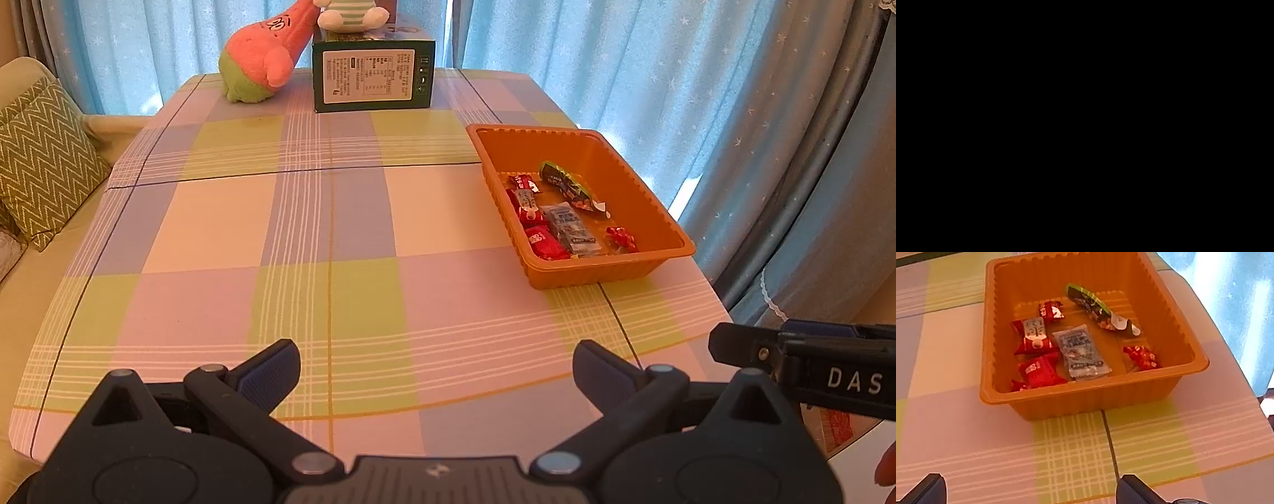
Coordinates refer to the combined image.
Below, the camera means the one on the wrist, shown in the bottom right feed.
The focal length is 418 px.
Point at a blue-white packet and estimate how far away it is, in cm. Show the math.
Location: (1080, 352)
Edge pixels: (1064, 360), (1096, 347)
Span in the image = sqrt((1096 - 1064)^2 + (360 - 347)^2) = 35 px
Real span: about 4.0 cm
Depth = focal length * real span / span in the image = 418 * 4.0 / 35 = 47.8 cm
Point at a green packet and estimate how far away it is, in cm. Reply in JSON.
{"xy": [1091, 302], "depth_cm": 52.1}
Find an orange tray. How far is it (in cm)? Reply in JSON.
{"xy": [1185, 341], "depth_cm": 39.8}
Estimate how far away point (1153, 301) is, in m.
0.481
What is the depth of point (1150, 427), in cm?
40.6
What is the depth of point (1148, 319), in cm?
49.4
